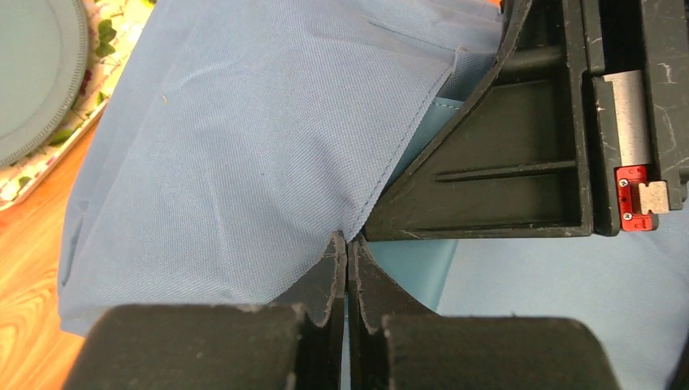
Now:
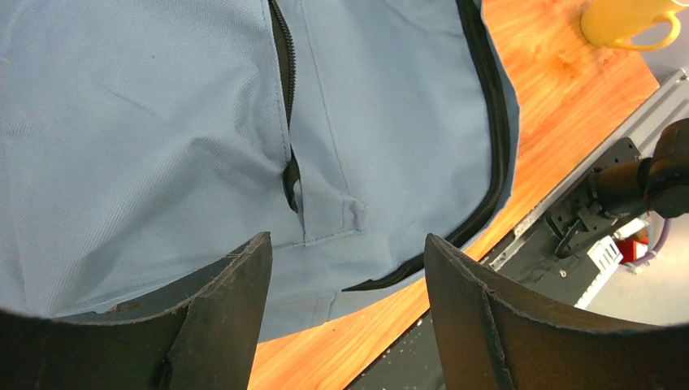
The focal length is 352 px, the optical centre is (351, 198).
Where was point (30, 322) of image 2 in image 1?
on the gripper
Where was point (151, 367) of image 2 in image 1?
on the gripper
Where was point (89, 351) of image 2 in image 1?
on the gripper
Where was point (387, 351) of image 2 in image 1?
out of view
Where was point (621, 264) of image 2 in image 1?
out of view
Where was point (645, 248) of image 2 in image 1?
out of view
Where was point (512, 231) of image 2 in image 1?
out of view
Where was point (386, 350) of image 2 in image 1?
out of view
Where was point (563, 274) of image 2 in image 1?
out of view
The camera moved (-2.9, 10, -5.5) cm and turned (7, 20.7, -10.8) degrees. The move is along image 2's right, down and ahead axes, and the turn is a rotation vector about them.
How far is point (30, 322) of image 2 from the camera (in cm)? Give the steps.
Match in image 1: it moves with the camera, so can't triangulate
Estimated depth ≈ 3.9 cm
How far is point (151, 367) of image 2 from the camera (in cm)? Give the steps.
Match in image 1: it moves with the camera, so can't triangulate
Estimated depth ≈ 5.8 cm
